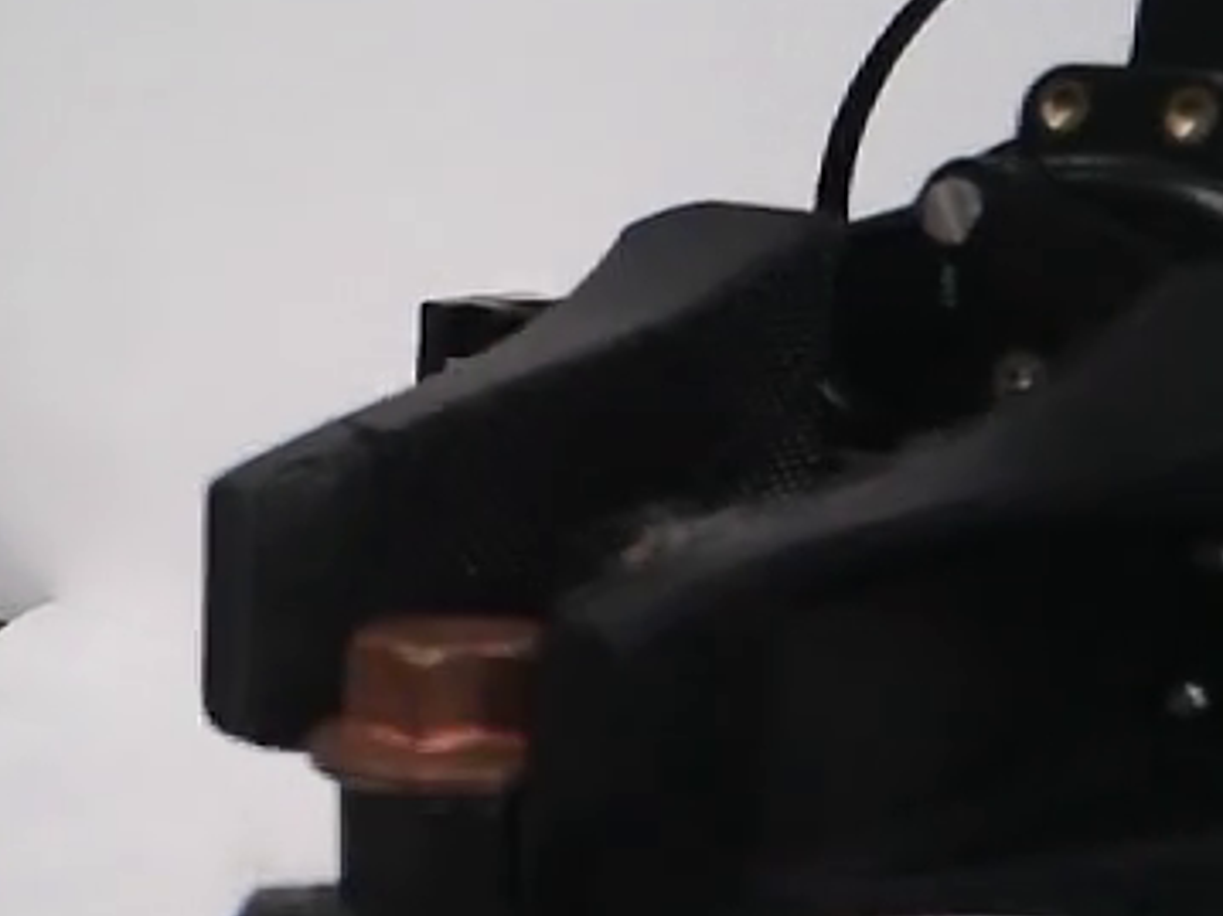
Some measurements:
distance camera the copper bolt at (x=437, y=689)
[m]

Maybe 0.10 m.

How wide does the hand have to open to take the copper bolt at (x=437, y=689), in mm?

12 mm

